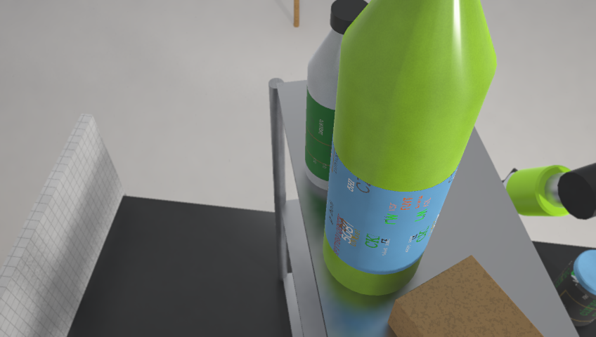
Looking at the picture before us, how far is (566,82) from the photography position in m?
2.400

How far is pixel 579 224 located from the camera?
1.939 metres

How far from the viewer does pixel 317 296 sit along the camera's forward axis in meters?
0.721

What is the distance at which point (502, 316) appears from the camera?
0.401 m

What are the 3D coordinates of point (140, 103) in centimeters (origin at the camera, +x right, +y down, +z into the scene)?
(-67.7, -28.0, 229.8)

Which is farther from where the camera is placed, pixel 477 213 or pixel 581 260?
pixel 581 260

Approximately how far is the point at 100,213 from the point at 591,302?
889 mm

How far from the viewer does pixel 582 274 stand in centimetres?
87.9

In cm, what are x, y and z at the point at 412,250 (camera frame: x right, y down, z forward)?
(8.8, 6.4, 41.0)

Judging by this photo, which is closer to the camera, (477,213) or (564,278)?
(477,213)

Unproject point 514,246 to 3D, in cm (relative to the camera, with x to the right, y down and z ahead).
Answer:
(20.0, 7.2, 49.2)

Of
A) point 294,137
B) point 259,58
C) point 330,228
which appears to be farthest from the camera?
point 259,58

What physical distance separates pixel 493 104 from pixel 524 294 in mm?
1995

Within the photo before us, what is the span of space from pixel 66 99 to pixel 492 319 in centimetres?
226.7

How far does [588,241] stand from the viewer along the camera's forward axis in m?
1.896

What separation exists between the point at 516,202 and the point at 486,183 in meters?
0.258

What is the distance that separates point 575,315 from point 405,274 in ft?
2.125

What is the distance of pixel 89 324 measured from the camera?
956 millimetres

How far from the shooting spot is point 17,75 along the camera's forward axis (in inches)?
94.49

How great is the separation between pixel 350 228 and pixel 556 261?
2.652ft

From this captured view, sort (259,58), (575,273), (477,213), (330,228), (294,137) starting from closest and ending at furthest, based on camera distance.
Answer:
(330,228), (477,213), (294,137), (575,273), (259,58)

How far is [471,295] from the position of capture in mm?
411

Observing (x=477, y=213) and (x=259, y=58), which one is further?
(x=259, y=58)
